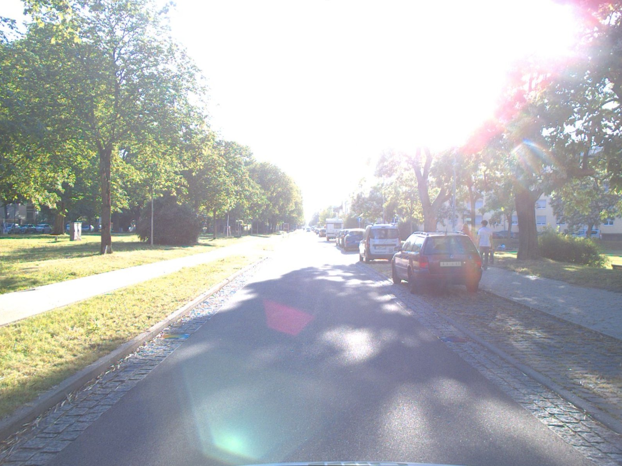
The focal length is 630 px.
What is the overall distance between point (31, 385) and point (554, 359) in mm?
5913

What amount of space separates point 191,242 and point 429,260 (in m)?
30.2

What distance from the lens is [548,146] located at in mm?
18719

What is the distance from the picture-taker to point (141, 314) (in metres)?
11.0

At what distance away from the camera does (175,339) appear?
9327 mm

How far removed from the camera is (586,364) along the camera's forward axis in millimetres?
7472

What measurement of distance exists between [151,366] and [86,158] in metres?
21.0

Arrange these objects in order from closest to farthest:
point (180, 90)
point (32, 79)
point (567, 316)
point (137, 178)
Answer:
point (567, 316), point (32, 79), point (180, 90), point (137, 178)

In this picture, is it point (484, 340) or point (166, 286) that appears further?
point (166, 286)

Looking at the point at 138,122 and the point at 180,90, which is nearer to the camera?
the point at 138,122

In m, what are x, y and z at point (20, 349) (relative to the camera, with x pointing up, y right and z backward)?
(-1.31, -3.44, -7.51)

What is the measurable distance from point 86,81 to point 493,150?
1827 centimetres

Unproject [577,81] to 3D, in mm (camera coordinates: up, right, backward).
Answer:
(4127, 7610, -17715)

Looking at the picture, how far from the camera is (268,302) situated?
1343 centimetres

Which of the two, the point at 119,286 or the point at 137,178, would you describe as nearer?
the point at 119,286

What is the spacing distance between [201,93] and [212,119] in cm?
272

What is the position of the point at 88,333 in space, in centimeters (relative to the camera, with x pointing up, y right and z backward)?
(-137, -317, -905)

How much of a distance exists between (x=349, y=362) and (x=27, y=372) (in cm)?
350

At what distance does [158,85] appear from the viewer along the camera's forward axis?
24272 mm

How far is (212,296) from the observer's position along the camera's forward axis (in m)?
14.8

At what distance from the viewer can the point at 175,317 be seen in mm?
10778

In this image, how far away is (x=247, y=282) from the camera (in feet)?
61.5

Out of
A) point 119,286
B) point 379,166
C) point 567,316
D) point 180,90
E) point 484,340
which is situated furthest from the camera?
point 379,166
